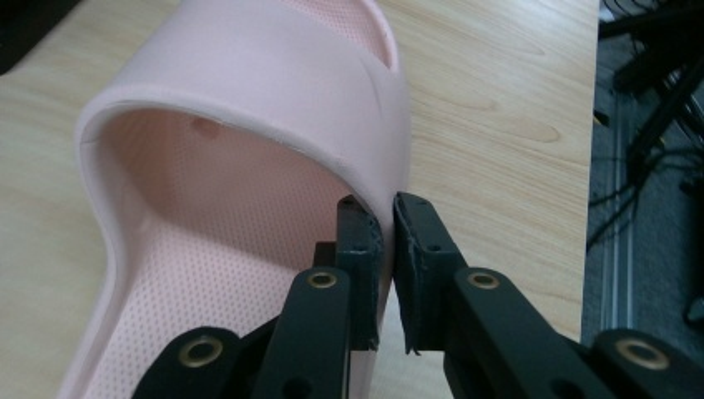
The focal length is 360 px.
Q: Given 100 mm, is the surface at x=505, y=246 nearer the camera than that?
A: No.
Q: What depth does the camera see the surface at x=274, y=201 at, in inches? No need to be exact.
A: About 5 in from the camera.
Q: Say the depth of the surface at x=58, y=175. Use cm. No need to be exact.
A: It's 14 cm away.
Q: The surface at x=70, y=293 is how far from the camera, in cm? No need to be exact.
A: Around 13 cm.
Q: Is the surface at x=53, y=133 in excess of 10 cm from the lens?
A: Yes.
